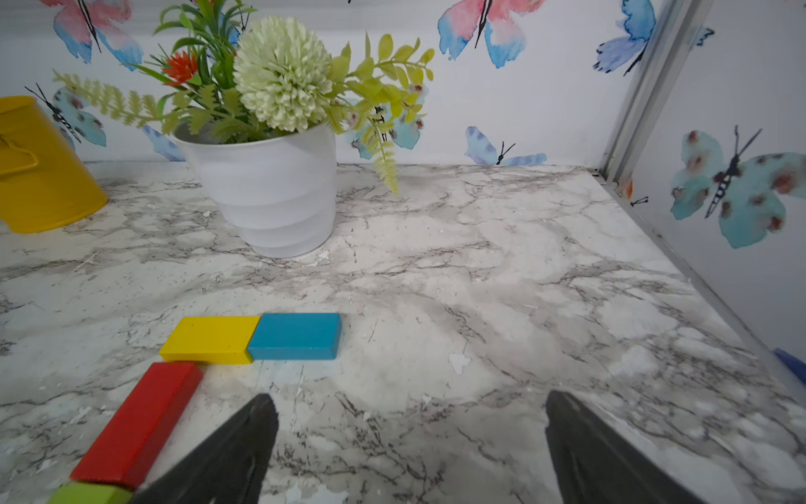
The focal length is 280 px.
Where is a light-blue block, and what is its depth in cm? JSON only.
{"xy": [292, 337], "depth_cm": 20.2}
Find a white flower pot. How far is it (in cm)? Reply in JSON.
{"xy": [270, 181], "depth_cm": 21.9}
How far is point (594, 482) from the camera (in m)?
0.08
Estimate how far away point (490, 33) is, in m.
0.38
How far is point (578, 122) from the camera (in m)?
0.43
